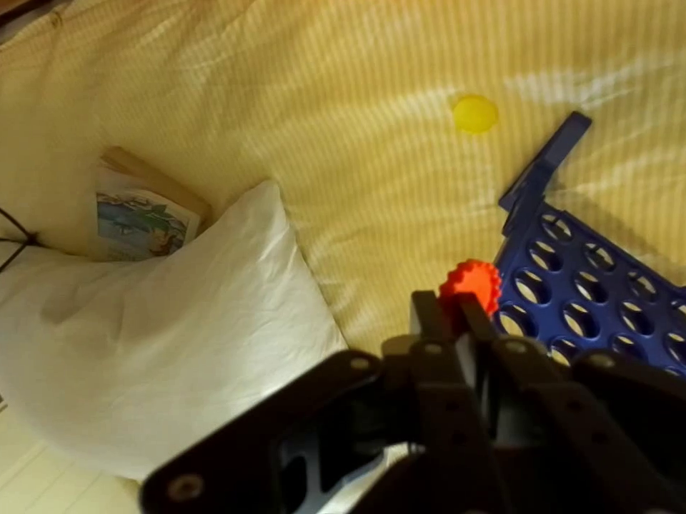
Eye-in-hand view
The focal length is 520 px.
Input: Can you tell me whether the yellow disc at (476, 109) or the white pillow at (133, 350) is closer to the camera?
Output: the yellow disc
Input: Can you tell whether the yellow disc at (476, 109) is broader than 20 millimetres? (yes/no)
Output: yes
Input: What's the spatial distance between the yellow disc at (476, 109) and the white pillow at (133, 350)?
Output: 14.7 inches
